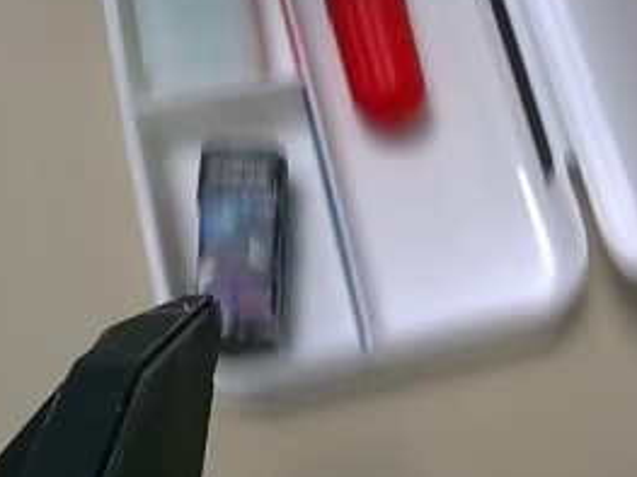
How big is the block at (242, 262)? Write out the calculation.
True size ≈ 4.1 cm
Opposite edges: (242, 148), (242, 354)
Size in pixels = 354 − 148 = 206 px
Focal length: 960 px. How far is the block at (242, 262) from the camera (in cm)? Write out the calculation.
Depth = focal length × true size ÷ size in pixels = 960 × 4.1 ÷ 206 = 19.1 cm
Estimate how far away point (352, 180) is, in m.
0.202
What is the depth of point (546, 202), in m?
0.202
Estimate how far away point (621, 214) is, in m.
0.187
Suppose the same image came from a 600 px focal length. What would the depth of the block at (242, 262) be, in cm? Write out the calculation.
Depth = focal length × true size ÷ size in pixels = 600 × 4.1 ÷ 206 = 11.9 cm
